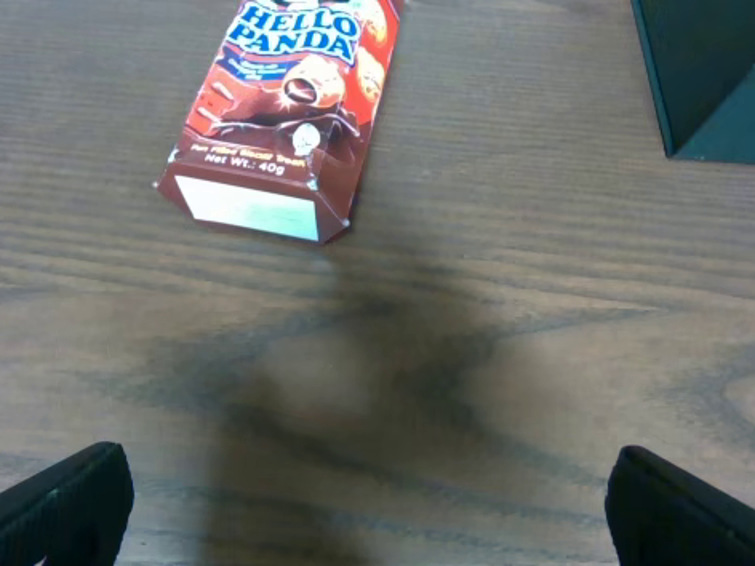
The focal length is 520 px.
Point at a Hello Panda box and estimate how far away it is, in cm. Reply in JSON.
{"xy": [290, 109], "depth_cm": 19.8}
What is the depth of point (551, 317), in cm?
21.6
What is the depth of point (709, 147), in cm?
24.2
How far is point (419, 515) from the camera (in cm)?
18.4
